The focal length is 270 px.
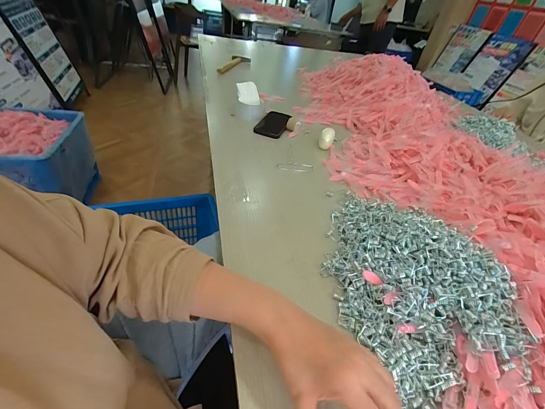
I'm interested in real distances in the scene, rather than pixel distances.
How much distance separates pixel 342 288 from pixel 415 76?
3.215ft

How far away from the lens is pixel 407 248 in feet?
1.326

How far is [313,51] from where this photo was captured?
63.58 inches

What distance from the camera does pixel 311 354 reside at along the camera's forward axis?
245 millimetres

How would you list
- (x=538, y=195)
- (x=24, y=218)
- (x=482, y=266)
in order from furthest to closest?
(x=538, y=195), (x=482, y=266), (x=24, y=218)

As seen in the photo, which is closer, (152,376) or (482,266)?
(152,376)

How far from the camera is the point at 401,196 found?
0.582 metres

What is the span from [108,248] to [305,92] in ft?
2.981

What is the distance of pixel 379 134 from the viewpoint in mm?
765

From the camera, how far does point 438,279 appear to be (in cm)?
37.2

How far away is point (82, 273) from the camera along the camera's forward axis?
24.7 centimetres

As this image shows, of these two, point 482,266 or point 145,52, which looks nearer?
point 482,266

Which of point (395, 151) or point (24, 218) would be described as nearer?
point (24, 218)

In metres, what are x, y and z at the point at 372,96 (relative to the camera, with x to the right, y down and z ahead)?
(0.336, -0.364, 0.918)

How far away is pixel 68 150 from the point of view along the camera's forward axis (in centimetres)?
112.2

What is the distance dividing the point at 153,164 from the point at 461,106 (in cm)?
150.8

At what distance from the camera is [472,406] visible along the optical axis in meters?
0.277

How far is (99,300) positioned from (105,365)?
0.254 ft

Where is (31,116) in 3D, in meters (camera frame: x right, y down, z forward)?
(-1.031, -0.376, 1.165)

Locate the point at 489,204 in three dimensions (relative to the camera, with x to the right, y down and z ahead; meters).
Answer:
(0.423, 0.000, 0.532)

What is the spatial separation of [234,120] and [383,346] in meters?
0.624

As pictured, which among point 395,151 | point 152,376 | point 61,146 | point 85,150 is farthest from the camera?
point 85,150

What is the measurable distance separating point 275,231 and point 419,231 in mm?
227
